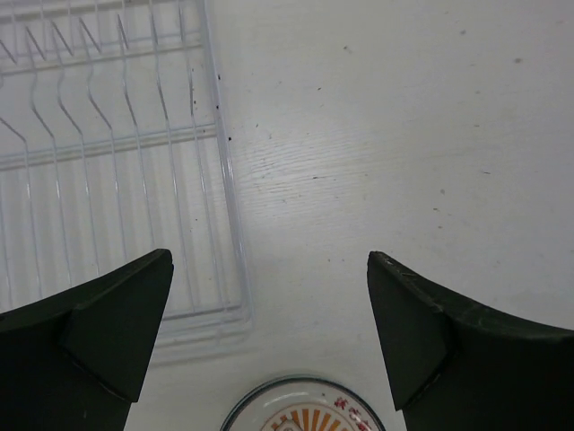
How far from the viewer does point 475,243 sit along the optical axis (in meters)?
0.390

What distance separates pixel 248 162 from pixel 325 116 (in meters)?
0.101

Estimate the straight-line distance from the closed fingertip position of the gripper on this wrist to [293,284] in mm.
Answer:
240

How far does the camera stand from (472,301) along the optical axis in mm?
90

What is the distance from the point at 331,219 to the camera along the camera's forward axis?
0.389 meters

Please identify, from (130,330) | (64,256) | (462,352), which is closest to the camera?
(462,352)

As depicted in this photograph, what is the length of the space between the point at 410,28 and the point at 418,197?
20.1 centimetres

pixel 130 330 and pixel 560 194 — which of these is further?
pixel 560 194

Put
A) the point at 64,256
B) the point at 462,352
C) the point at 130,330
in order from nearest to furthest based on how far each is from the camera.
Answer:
the point at 462,352, the point at 130,330, the point at 64,256

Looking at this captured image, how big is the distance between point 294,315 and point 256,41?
313 mm

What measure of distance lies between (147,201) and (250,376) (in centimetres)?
21.8

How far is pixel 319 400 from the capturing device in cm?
37.1

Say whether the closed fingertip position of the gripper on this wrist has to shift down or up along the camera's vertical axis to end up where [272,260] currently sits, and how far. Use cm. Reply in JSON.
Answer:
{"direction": "down", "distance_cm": 2.9}

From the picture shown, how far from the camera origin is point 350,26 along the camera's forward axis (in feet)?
1.347

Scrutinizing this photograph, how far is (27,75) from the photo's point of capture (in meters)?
0.398

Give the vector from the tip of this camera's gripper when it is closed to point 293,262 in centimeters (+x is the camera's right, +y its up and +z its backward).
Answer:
(2.0, -3.1, -23.5)

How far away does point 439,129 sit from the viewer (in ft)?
1.316

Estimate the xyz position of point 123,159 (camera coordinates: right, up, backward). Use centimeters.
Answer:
(-17.5, 6.6, -39.0)

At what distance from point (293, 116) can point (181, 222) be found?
172 mm

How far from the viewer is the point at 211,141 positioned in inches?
15.51

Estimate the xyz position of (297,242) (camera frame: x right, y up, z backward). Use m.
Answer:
(0.019, -0.026, -0.386)

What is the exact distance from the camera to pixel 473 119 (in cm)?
40.3

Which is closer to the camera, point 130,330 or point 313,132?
point 130,330

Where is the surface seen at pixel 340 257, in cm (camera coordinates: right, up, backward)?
(6.6, -4.2, -38.5)

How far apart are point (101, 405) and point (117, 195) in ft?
1.075

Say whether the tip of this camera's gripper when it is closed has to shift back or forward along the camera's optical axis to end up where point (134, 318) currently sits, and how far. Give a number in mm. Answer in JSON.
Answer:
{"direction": "back", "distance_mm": 35}
